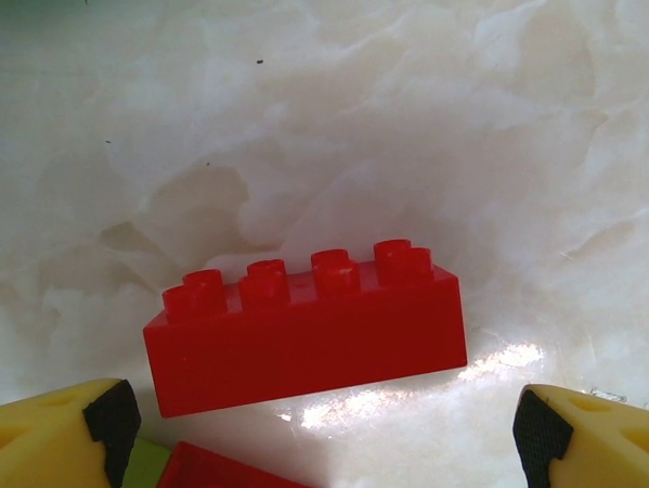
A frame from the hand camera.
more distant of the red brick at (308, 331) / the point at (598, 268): point at (598, 268)
